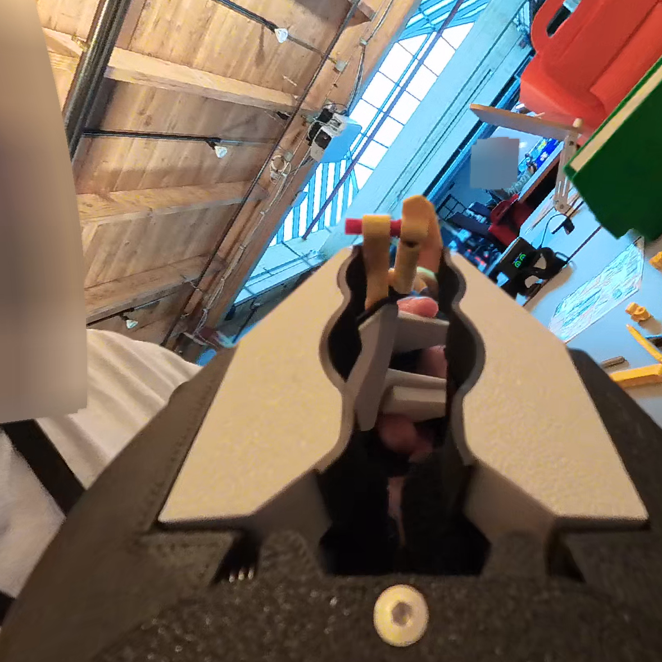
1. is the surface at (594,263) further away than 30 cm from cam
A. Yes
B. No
A. Yes
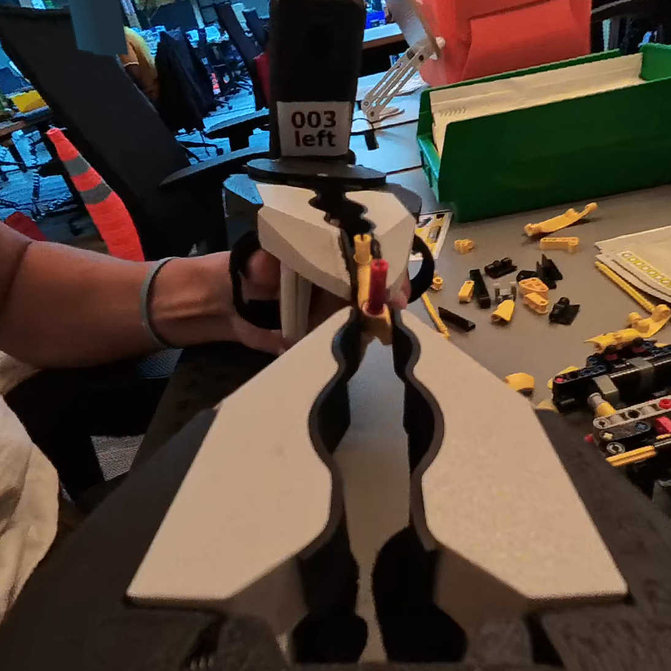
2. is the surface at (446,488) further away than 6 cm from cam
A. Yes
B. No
A. Yes
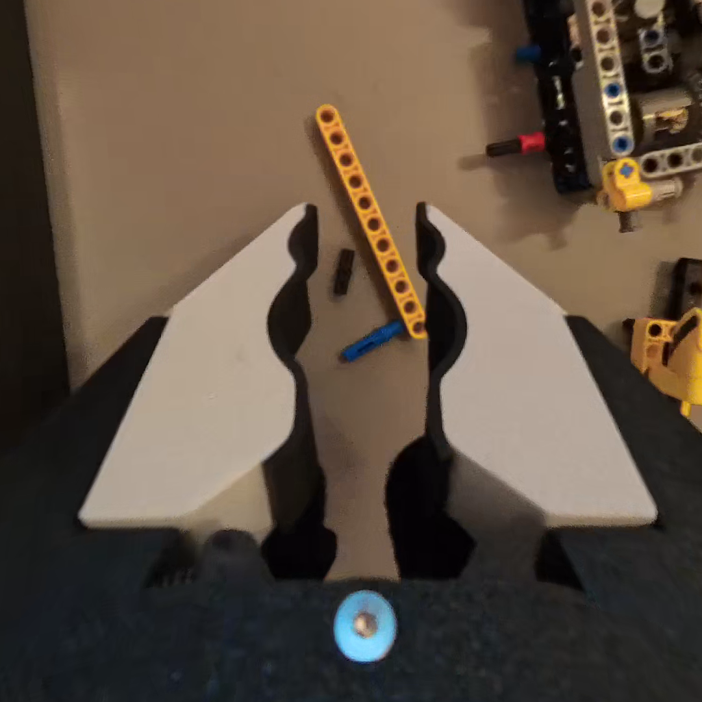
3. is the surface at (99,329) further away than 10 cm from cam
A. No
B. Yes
B. Yes
